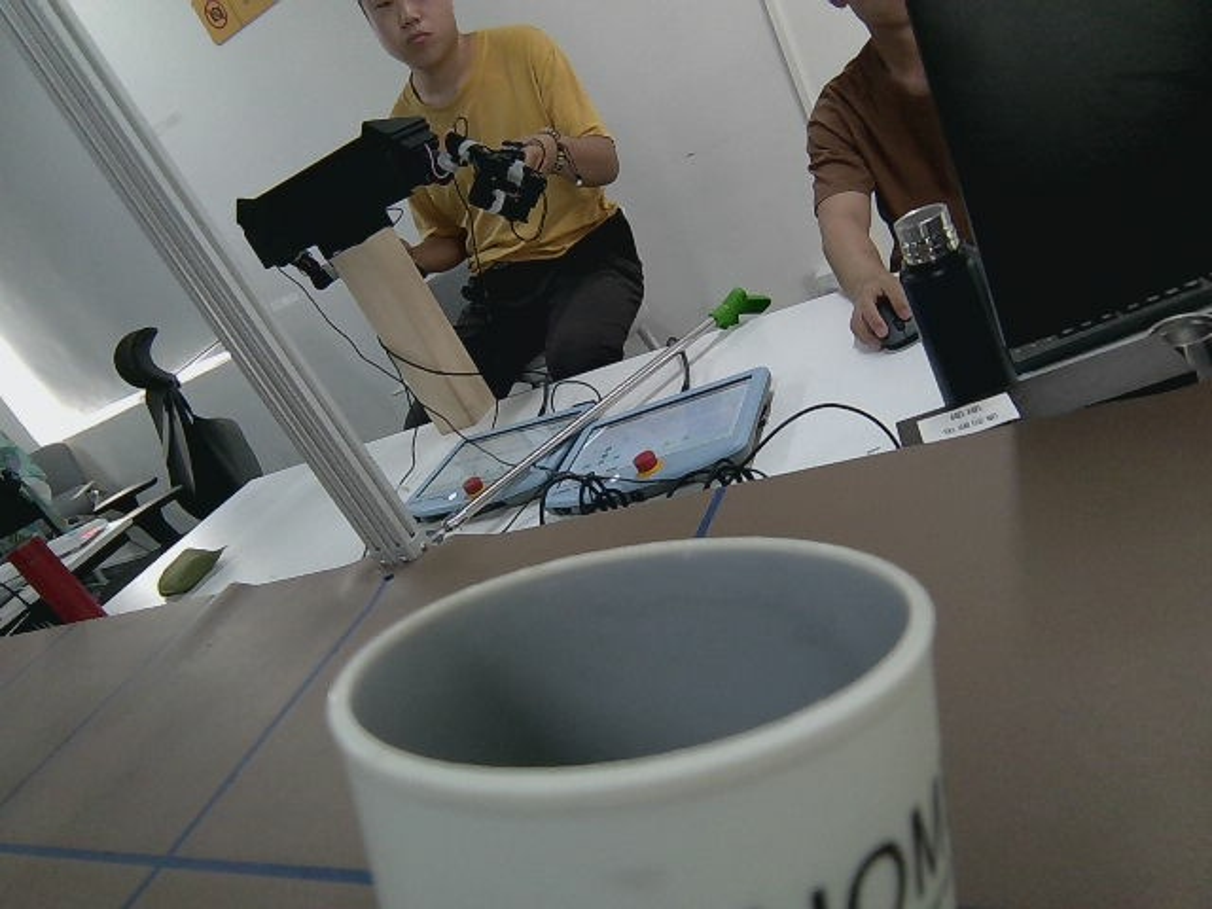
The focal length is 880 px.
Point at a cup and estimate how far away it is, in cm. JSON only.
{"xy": [688, 724], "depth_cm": 16.5}
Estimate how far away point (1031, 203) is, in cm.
64.0
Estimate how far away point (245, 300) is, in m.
0.85
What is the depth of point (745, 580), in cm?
15.7
